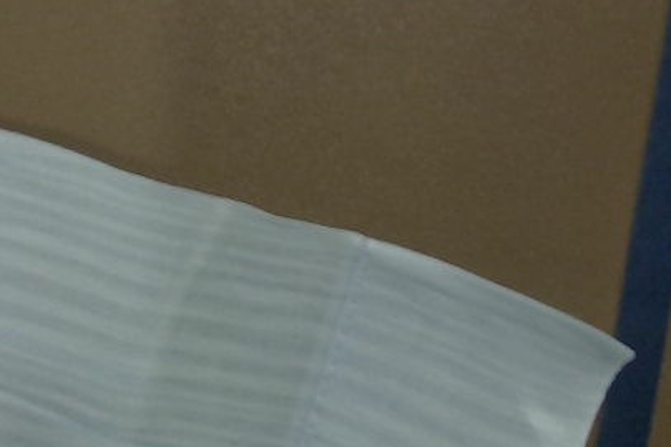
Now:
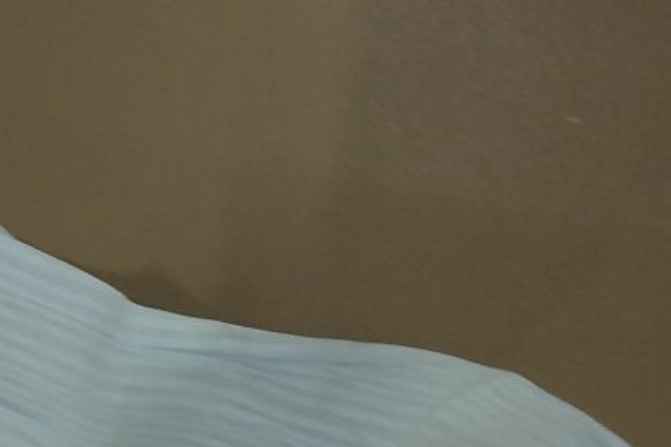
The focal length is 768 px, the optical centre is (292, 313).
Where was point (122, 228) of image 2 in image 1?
out of view
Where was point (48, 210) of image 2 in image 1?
out of view
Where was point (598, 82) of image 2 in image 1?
out of view
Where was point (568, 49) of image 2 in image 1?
out of view
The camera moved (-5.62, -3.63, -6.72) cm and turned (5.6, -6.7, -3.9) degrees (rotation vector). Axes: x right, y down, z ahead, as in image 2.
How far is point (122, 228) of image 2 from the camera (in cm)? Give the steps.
Match in image 1: out of view, so can't triangulate
Estimated depth ≈ 22.9 cm
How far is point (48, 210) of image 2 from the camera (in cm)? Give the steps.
Match in image 1: out of view, so can't triangulate
Estimated depth ≈ 23.1 cm
